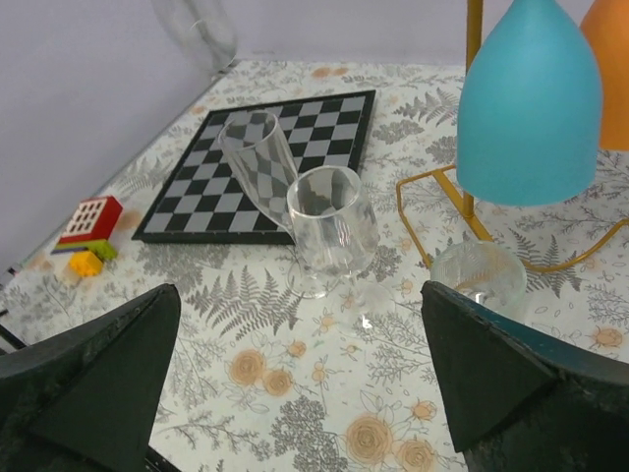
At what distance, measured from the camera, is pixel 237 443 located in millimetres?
398

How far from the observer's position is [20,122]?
0.706 meters

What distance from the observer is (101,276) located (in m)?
0.606

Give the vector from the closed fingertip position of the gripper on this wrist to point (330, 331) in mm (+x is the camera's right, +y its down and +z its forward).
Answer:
(22, 82, 302)

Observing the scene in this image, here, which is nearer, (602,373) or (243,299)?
(602,373)

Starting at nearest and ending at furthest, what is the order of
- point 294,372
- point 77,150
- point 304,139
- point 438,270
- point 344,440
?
point 438,270
point 344,440
point 294,372
point 304,139
point 77,150

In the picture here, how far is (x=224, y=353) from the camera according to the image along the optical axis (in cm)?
46.6

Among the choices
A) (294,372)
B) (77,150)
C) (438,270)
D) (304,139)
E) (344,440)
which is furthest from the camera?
(77,150)

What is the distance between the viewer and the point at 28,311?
0.600 m

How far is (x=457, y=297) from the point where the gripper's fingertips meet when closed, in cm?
5.3

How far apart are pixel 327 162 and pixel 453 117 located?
0.653 feet

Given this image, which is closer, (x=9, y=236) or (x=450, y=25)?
(x=450, y=25)

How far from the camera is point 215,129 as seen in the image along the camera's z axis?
29.39 inches

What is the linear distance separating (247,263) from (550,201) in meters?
0.371

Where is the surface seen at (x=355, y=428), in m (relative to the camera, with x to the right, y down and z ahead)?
(0.036, 0.173, 0.380)

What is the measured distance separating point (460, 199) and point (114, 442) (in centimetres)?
41.9

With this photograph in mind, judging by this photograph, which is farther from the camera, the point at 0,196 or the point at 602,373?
the point at 0,196

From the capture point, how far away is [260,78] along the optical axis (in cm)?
87.8

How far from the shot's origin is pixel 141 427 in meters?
0.113

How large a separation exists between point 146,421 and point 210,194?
53.2 cm

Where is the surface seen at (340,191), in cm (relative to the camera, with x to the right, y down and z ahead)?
(2.0, -3.5, 33.4)

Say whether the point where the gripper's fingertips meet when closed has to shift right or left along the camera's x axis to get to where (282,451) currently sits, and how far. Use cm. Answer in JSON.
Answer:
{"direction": "left", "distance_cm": 2.4}

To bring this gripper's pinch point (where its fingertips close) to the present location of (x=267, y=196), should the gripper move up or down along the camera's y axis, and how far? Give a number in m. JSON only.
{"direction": "up", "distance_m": 0.055}

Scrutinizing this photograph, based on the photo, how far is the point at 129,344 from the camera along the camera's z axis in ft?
0.346

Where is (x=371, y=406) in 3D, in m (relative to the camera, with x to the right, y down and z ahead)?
(0.051, 0.157, 0.389)

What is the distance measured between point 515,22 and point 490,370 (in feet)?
0.683
